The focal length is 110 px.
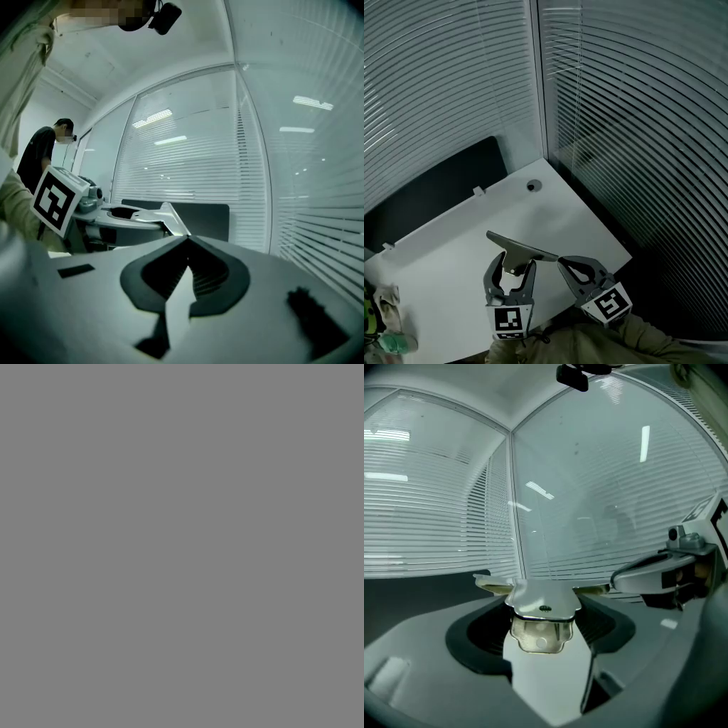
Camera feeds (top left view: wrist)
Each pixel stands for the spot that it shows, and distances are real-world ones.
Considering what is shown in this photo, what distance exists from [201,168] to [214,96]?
20.43 inches

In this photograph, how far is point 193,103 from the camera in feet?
2.108

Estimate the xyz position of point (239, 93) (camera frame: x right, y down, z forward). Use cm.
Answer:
(36.5, -58.1, 52.4)

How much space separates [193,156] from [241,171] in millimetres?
275

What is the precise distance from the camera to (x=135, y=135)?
822 mm

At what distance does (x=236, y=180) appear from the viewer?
49.6 centimetres

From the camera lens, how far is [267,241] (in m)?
0.387

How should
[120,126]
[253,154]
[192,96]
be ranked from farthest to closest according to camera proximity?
[120,126]
[192,96]
[253,154]

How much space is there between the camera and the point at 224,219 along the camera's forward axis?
468 millimetres

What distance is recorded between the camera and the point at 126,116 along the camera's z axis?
35.57 inches

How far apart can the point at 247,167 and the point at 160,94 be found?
3.069 ft

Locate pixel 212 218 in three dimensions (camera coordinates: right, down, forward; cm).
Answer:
(14.8, 17.5, 49.3)

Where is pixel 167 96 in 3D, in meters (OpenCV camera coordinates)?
(-0.131, -0.711, 0.752)

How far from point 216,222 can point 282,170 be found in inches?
15.82

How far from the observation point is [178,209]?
0.572 meters

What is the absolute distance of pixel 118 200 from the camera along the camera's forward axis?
82.7cm

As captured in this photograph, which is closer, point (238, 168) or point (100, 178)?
point (238, 168)

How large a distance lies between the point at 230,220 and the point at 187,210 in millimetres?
227

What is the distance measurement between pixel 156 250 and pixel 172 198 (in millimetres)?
555

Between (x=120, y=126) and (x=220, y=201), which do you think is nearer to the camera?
(x=220, y=201)

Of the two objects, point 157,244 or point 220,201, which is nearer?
point 157,244

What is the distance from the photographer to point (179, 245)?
8.6cm

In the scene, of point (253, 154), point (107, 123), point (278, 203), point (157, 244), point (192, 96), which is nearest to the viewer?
point (157, 244)
